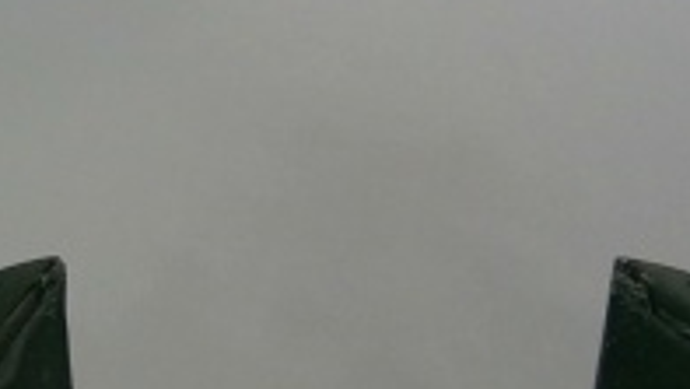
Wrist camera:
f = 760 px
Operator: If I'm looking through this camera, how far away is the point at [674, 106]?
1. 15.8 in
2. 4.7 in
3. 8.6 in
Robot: 3
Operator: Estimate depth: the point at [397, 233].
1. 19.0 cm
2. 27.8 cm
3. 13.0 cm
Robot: 1
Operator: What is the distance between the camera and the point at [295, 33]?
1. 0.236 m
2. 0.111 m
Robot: 1
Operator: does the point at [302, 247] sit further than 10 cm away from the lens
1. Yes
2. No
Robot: 1
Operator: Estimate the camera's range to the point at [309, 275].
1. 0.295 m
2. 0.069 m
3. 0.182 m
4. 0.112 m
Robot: 3
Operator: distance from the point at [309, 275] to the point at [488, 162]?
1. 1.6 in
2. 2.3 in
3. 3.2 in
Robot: 2
